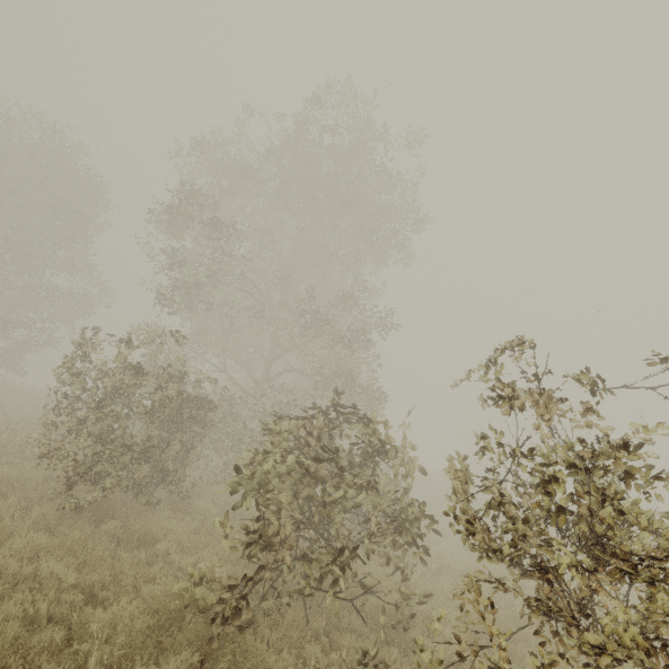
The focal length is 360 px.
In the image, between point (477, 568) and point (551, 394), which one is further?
point (477, 568)

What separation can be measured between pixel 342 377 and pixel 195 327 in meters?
9.12

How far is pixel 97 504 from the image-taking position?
7.61 meters

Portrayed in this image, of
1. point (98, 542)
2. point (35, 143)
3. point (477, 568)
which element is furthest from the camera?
point (35, 143)

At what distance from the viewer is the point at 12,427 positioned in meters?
12.1

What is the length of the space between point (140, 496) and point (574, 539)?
951 centimetres

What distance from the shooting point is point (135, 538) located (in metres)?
6.79

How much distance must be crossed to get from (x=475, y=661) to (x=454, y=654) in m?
4.74

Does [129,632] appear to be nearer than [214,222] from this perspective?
Yes

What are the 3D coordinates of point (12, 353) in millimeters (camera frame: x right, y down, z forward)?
(-19977, 1189, 21974)

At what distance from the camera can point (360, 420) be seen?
587 centimetres

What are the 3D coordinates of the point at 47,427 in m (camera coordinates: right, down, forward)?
(-6.21, 2.00, 7.67)

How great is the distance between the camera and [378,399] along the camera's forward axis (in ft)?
47.5

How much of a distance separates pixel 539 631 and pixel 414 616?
14.3 feet

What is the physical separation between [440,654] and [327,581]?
16.3 ft

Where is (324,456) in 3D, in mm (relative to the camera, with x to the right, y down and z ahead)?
(-184, 2128, 6286)

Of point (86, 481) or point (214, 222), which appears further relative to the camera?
point (214, 222)

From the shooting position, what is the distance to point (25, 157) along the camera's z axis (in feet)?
57.1

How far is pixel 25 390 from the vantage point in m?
23.2

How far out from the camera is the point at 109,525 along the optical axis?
23.2 feet

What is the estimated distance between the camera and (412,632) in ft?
19.9

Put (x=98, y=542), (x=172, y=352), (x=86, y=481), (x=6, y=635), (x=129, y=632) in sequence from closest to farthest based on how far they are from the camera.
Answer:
(x=6, y=635)
(x=129, y=632)
(x=98, y=542)
(x=86, y=481)
(x=172, y=352)
